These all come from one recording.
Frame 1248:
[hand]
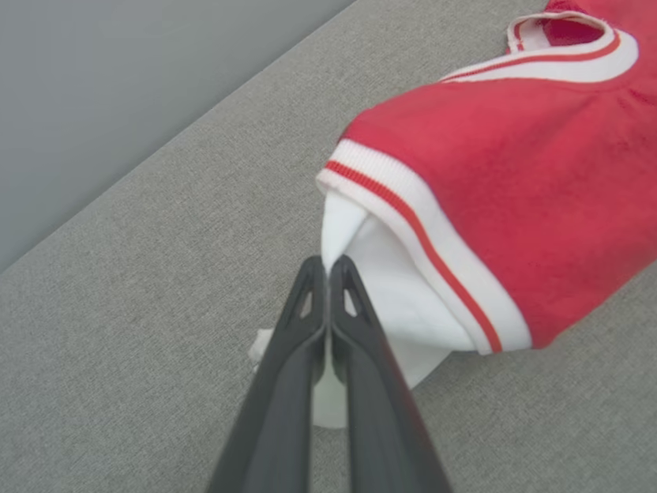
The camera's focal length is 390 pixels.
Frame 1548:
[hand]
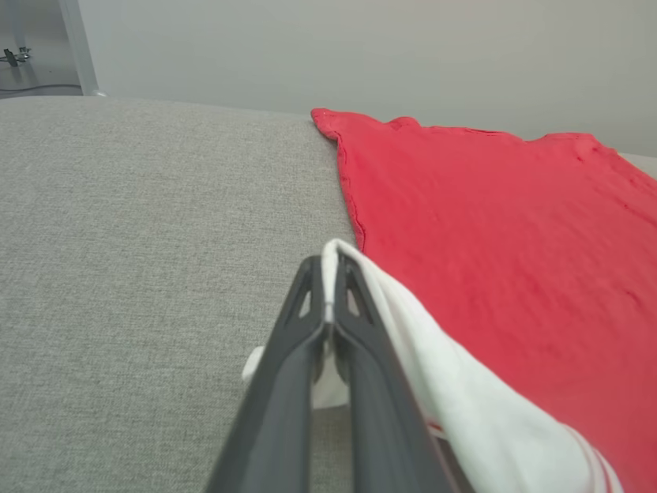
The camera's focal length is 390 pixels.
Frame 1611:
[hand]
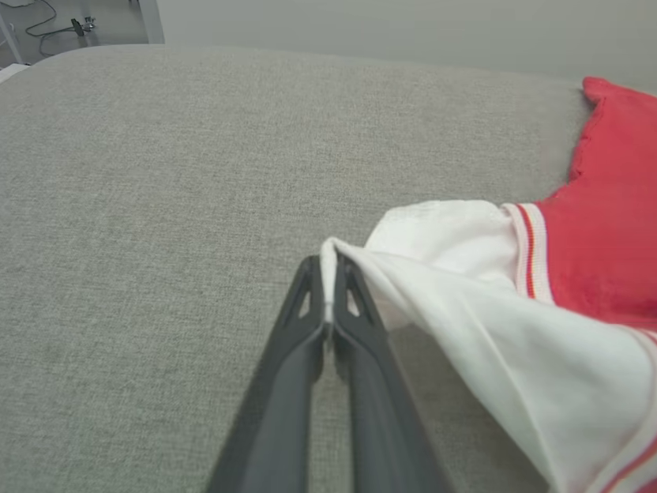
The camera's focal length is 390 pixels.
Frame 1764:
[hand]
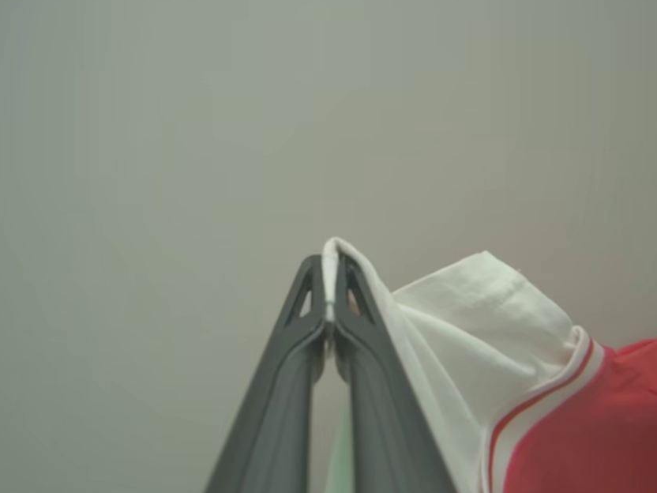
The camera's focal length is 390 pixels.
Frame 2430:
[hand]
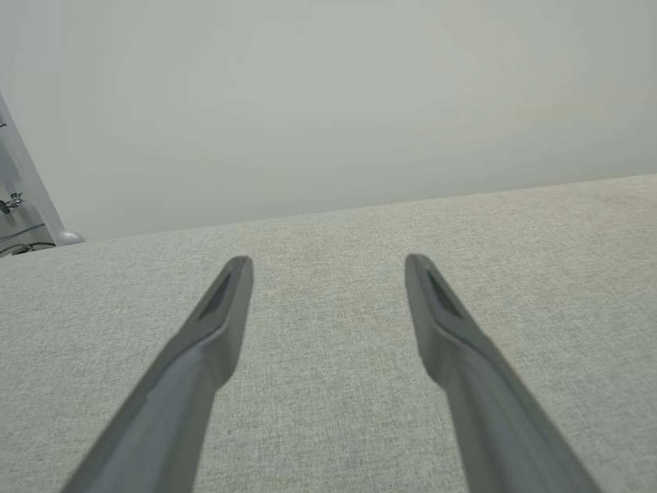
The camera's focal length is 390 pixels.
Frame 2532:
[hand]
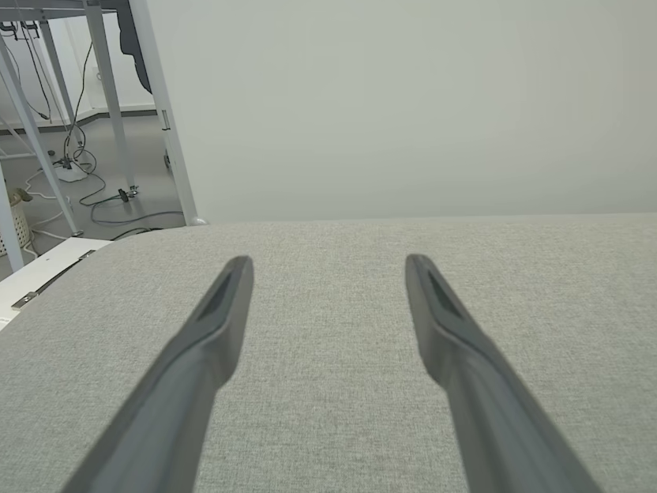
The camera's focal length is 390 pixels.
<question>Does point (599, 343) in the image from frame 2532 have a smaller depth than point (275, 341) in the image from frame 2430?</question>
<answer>No</answer>
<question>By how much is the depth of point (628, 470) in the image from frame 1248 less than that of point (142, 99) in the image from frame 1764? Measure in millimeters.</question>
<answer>104 millimeters</answer>
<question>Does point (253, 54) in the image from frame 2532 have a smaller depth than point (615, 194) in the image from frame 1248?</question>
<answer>No</answer>
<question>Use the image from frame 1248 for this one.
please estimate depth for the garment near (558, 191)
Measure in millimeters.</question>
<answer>149 millimeters</answer>
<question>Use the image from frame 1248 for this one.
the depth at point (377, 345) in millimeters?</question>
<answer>76 millimeters</answer>
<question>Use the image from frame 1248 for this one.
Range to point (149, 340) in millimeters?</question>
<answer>227 millimeters</answer>
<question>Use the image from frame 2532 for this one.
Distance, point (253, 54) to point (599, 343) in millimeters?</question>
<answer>578 millimeters</answer>
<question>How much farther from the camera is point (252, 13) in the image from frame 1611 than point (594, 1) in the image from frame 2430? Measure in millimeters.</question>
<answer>83 millimeters</answer>
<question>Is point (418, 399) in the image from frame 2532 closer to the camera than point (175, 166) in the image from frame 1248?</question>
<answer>Yes</answer>
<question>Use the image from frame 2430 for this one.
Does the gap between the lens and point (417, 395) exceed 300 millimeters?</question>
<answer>No</answer>
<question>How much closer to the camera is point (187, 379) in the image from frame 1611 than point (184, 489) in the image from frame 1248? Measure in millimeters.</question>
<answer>44 millimeters</answer>
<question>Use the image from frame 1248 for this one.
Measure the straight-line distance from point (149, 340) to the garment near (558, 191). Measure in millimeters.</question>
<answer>224 millimeters</answer>
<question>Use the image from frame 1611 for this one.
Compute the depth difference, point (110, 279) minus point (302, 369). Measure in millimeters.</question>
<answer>106 millimeters</answer>
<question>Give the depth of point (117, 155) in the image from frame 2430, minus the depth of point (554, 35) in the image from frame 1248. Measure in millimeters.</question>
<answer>303 millimeters</answer>
